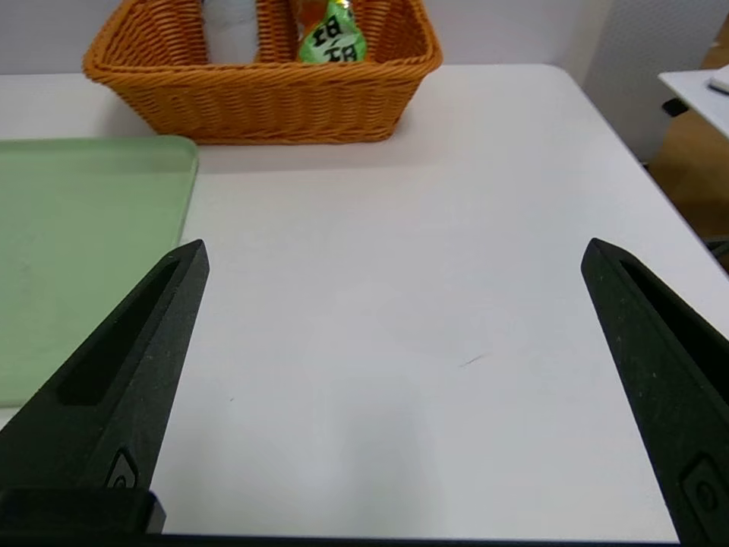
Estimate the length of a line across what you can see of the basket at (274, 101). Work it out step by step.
Actual size ≈ 26.3 cm
Opposite edges: (84, 72), (430, 72)
Size in pixels = 430 − 84 = 346 px
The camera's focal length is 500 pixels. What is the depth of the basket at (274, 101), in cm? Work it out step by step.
Depth = focal length × actual size / size in pixels = 500 × 26.3 / 346 = 38.0 cm
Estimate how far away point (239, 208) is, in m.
0.400
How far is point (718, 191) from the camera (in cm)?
165.0
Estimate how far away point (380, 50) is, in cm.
52.9
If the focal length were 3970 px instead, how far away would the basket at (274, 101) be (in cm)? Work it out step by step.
Depth = focal length × actual size / size in pixels = 3970 × 26.3 / 346 = 301.8 cm
